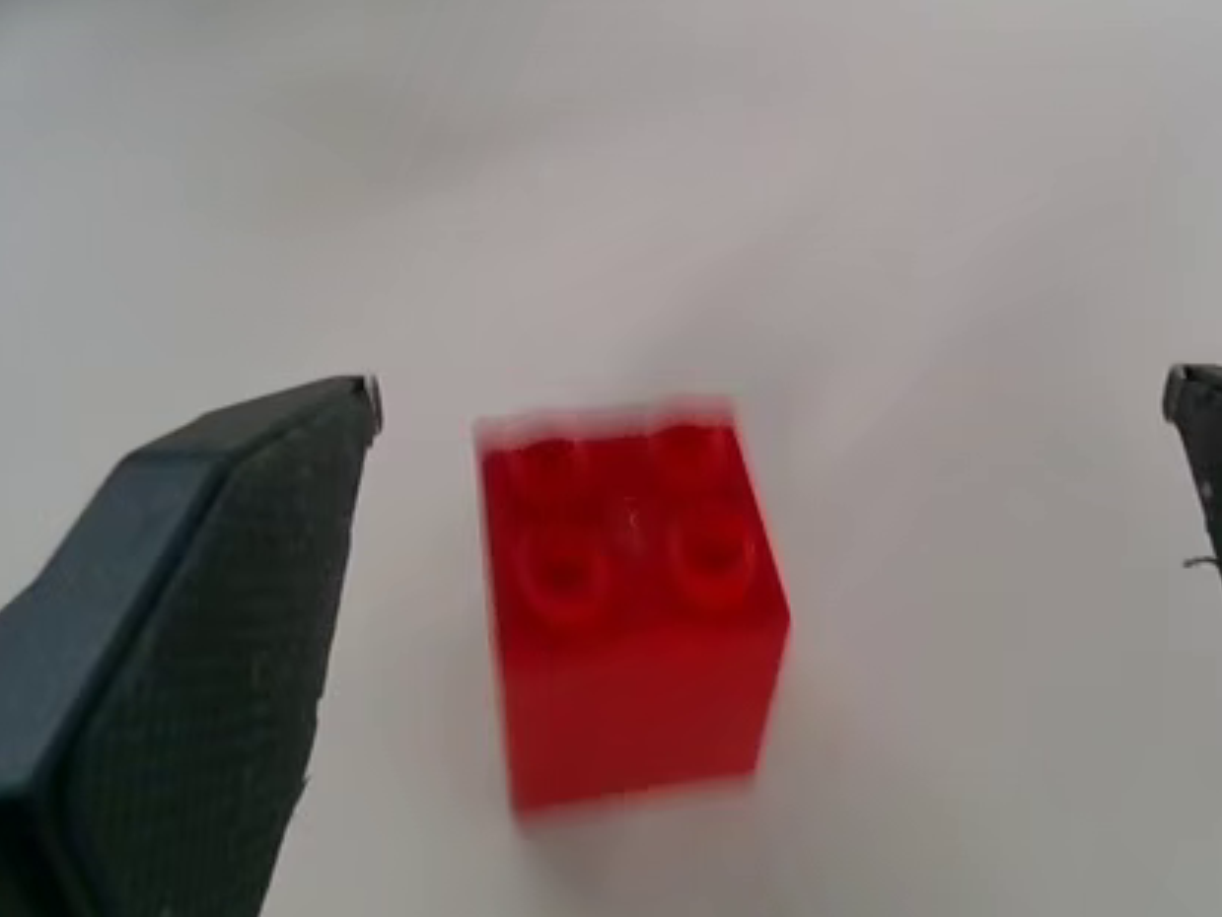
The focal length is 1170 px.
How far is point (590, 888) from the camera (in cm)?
14.1
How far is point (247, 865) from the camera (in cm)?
7.2
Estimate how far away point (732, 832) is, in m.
0.147
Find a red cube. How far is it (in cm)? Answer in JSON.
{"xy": [640, 607], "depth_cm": 12.7}
